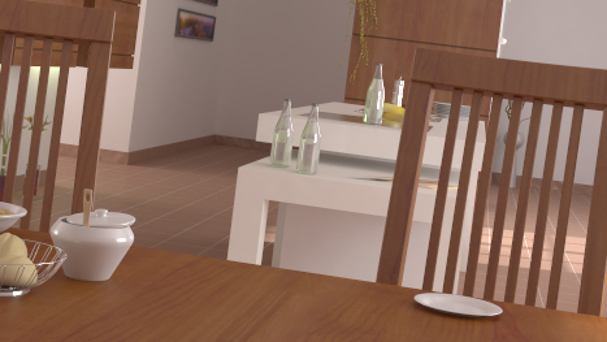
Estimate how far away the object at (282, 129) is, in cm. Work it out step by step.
Opposite edges: (286, 98), (279, 167)
Real size ≈ 23.2 cm
Apparent size = √((286 − 279)² + (167 − 98)²) = 69 px
Focal length ≈ 1150 px
Distance = focal length × real size ÷ apparent size = 1150 × 23.2 ÷ 69 = 386.7 cm
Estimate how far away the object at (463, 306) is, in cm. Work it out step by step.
Opposite edges: (414, 298), (502, 311)
Real size ≈ 11.0 cm
Apparent size = √((502 − 414)² + (311 − 298)²) = 89 px
Distance = focal length × real size ÷ apparent size = 1150 × 11.0 ÷ 89 = 142.1 cm
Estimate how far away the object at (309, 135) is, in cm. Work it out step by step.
Opposite edges: (314, 104), (306, 174)
Real size ≈ 22.8 cm
Apparent size = √((314 − 306)² + (174 − 104)²) = 70 px
Distance = focal length × real size ÷ apparent size = 1150 × 22.8 ÷ 70 = 374.6 cm
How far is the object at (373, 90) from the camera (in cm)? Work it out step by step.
Opposite edges: (379, 63), (371, 124)
Real size ≈ 23.3 cm
Apparent size = √((379 − 371)² + (124 − 63)²) = 62 px
Distance = focal length × real size ÷ apparent size = 1150 × 23.3 ÷ 62 = 432.2 cm
